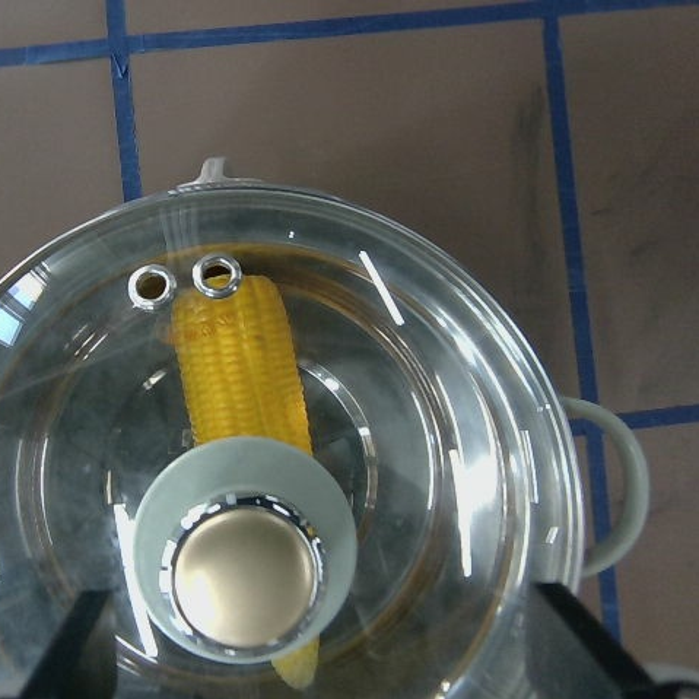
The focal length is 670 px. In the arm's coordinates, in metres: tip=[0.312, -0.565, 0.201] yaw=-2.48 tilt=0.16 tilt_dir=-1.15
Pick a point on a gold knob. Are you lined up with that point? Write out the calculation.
Gold knob: at (244, 581)
Spot straight below the gripper: (308, 578)
Gap right in the picture ≈ -0.017 m
Gap up in the picture ≈ -0.001 m
Picture right, in the arm's axes = (cos(yaw), sin(yaw)) = (cos(-2.48), sin(-2.48)) = (-0.789, -0.614)
Picture up, in the arm's axes = (-sin(yaw), cos(yaw)) = (0.614, -0.789)
Move = gap right · picture right + gap up · picture up = -0.017 · (-0.789, -0.614) + (-0.001) · (0.614, -0.789) = (0.013, 0.011) m
Goal = tip + move = (0.312, -0.565) + (0.013, 0.011) = (0.325, -0.554) m
Distance to move = √(0.013² + 0.011²) = 0.017 m
Lined up (within 0.02 m)? 0.017 < 0.02, so yes
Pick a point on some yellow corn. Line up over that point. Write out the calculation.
Yellow corn: at (232, 365)
Spot straight below the gripper: (308, 578)
Gap right in the picture ≈ -0.021 m
Gap up in the picture ≈ 0.059 m
Picture right, in the arm's axes = (cos(yaw), sin(yaw)) = (cos(-2.48), sin(-2.48)) = (-0.789, -0.614)
Picture up, in the arm's axes = (-sin(yaw), cos(yaw)) = (0.614, -0.789)
Move = gap right · picture right + gap up · picture up = -0.021 · (-0.789, -0.614) + 0.059 · (0.614, -0.789) = (0.053, -0.034) m
Goal = tip + move = (0.312, -0.565) + (0.053, -0.034) = (0.365, -0.599) m
Distance to move = √(0.053² + (-0.034)²) = 0.063 m
Lined up to begin with (within 0.02 m)? 0.063 ≥ 0.02, so no
